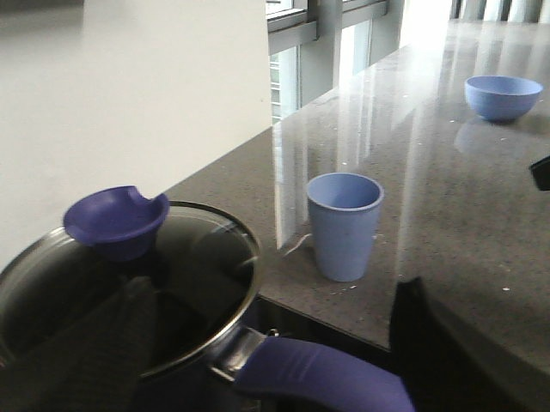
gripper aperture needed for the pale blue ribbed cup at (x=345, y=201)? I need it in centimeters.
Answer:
6.9 centimeters.
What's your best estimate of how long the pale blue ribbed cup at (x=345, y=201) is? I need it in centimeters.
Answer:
12.2 centimeters.
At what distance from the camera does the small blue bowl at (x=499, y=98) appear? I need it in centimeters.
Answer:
84.3 centimeters.
